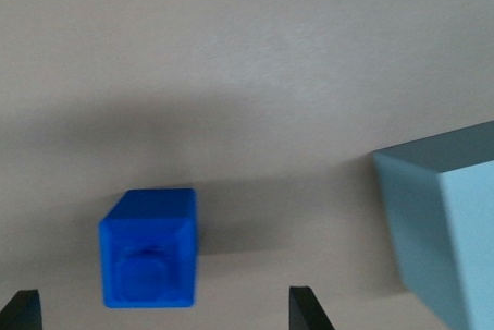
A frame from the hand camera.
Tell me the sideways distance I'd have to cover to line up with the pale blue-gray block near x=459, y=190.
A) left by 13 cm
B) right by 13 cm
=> B
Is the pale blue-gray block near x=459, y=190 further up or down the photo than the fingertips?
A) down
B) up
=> B
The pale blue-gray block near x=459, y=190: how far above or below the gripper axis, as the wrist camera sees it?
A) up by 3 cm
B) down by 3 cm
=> A
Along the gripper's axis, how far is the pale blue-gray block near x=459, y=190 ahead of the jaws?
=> 4 cm
